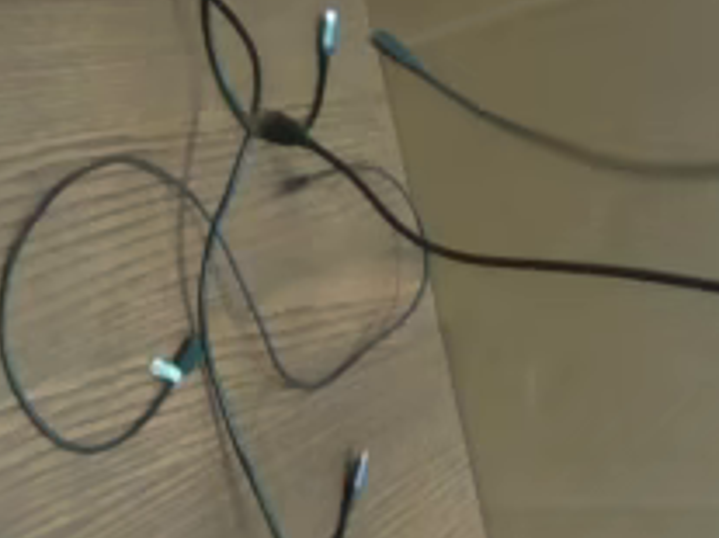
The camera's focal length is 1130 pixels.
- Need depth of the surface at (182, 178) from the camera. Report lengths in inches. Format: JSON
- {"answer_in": 27.1}
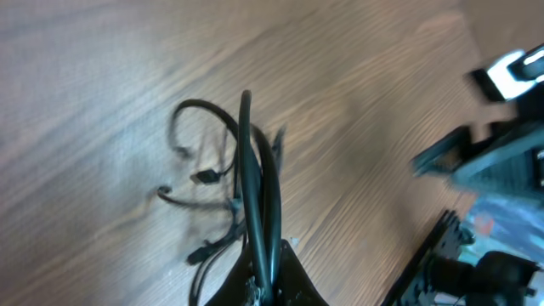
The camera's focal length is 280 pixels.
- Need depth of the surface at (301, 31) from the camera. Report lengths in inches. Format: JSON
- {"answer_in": 17.3}
